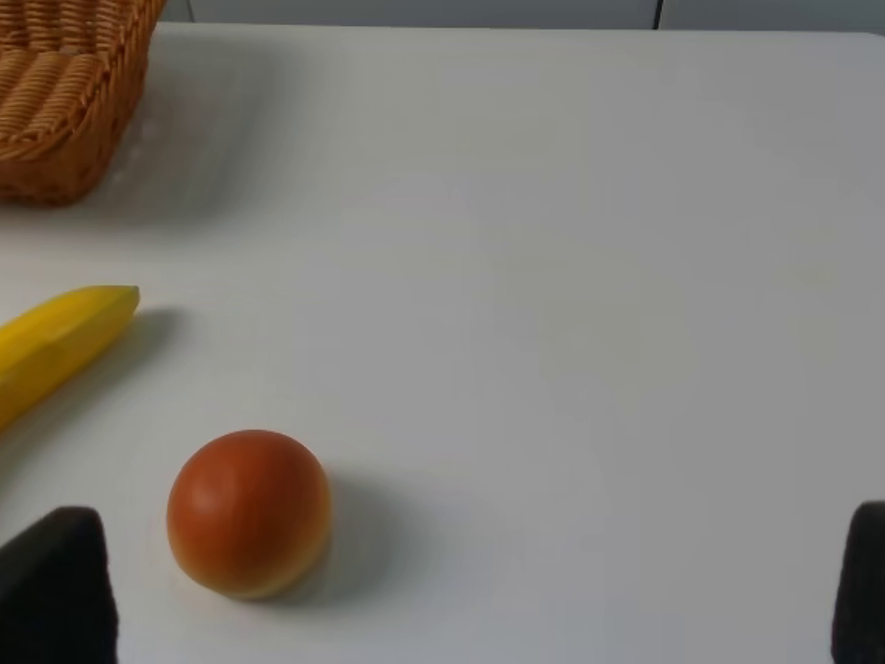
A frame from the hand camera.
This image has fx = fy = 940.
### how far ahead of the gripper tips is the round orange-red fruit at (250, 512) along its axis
7.6 in

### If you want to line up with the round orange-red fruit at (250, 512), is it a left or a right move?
Left

